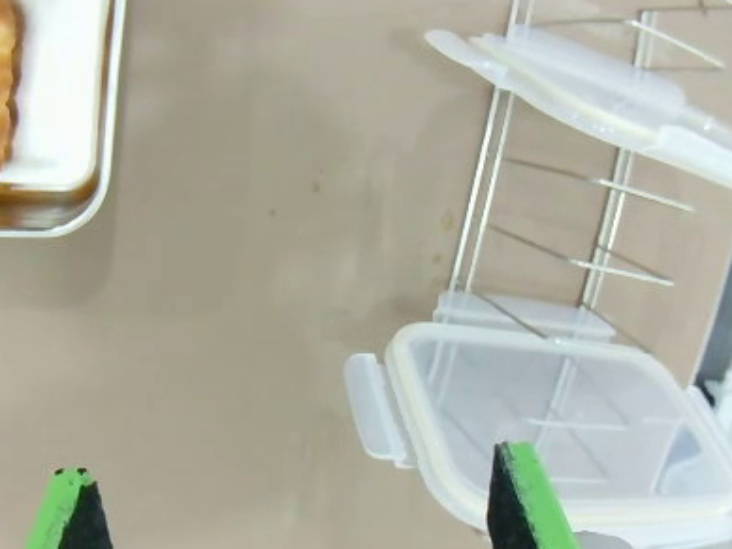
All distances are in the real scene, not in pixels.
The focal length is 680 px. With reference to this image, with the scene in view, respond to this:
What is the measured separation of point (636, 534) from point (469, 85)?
9.65 inches

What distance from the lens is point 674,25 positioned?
0.386 meters

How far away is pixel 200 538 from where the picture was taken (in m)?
0.402

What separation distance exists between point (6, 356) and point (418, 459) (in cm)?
23.1

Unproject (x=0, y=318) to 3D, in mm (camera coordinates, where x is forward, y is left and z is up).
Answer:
(334, 197, -22)

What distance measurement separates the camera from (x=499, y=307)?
39.9 centimetres

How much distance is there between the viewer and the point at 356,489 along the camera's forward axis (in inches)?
16.55

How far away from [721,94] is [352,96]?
0.832 ft

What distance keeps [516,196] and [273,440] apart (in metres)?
0.202

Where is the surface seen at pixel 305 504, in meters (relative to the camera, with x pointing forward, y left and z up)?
(0.414, 0.037, -0.145)

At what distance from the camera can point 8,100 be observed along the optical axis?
11.01 inches

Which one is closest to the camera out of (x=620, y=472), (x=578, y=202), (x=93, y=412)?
(x=620, y=472)

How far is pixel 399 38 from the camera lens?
1.144 ft

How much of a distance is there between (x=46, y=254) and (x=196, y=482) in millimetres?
162

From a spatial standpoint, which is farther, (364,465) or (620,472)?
(364,465)

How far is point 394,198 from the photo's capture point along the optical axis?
14.67 inches

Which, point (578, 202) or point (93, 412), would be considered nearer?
point (93, 412)

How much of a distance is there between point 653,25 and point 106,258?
13.77 inches

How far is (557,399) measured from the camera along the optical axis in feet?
1.140

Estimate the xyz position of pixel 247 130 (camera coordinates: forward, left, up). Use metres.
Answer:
(0.343, 0.060, 0.074)

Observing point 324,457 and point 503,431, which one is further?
point 324,457

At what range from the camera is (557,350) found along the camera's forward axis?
15.22 inches

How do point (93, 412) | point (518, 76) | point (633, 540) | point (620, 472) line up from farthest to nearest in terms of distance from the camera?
point (93, 412), point (620, 472), point (633, 540), point (518, 76)
